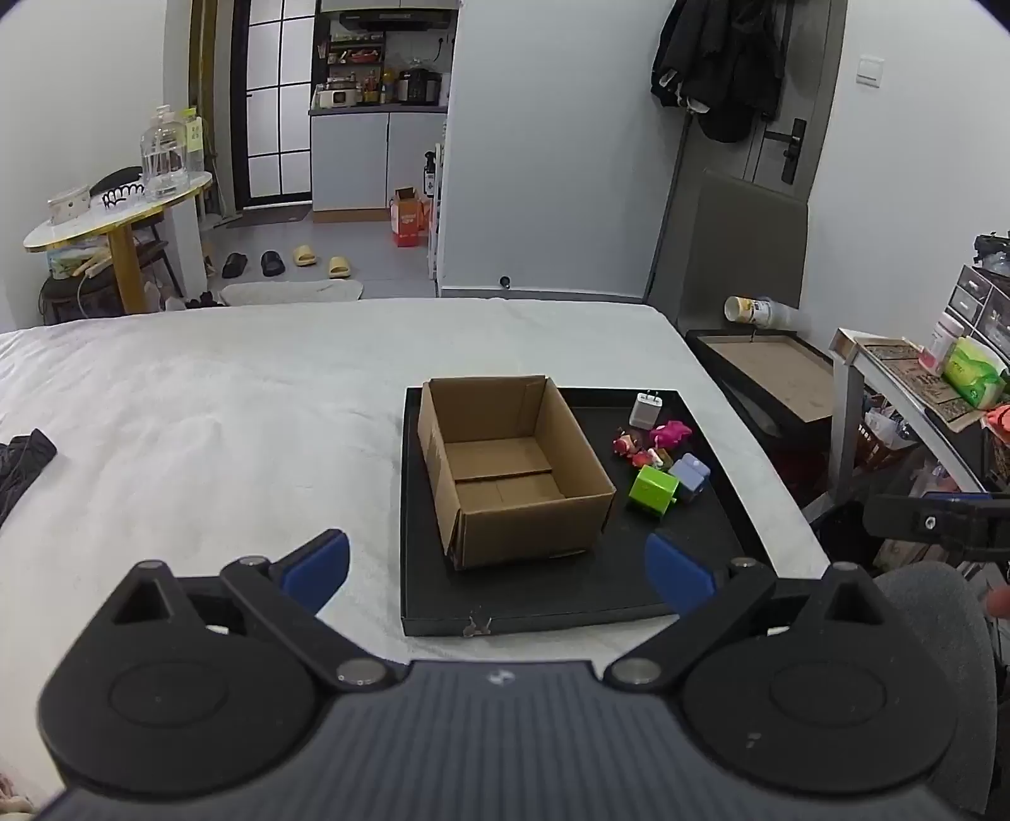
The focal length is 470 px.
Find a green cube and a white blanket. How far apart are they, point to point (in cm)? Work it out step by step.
Green cube: pixel (654, 489), depth ~ 50.0 cm
White blanket: pixel (212, 434), depth ~ 54.9 cm
Gap across the image ~ 56.1 cm
Depth gap = 54.9 - 50.0 = 4.9 cm
Total distance = sqrt(gap across the image**2 + depth gap**2) = sqrt(56.1**2 + 4.9**2) = 56.3 cm
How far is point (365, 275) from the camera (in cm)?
202.6
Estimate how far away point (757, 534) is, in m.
0.475
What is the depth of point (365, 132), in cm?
227.5
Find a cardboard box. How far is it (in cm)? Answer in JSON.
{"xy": [521, 485], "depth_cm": 52.5}
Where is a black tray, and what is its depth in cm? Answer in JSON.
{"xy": [601, 585], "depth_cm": 44.5}
